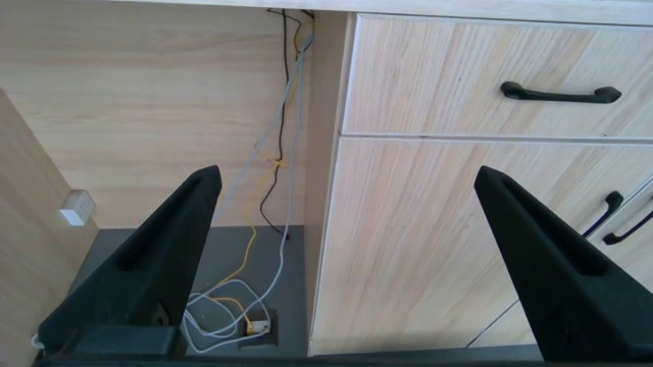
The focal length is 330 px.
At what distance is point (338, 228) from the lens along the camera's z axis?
0.494m

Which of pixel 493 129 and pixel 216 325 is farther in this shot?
pixel 216 325

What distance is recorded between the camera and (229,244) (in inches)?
47.78

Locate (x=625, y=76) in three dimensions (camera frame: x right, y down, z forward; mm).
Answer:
(301, -118, 344)

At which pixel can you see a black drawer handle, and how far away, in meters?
[560, 94], 0.333 meters

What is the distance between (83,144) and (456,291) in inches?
40.79

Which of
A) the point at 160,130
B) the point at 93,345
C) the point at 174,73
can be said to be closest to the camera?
the point at 93,345

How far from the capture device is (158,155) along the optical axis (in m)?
1.012

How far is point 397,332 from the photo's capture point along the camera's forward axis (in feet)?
2.669

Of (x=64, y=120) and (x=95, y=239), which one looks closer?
(x=64, y=120)

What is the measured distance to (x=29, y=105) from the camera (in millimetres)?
880

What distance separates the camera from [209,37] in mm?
767

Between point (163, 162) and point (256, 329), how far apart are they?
0.572 meters

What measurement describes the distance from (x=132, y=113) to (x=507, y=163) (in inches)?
35.16

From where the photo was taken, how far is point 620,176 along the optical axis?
432 millimetres

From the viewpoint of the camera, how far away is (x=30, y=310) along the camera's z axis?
3.108ft

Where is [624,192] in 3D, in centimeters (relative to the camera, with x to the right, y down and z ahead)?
(39.5, -0.4, 45.4)

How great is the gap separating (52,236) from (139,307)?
1198mm
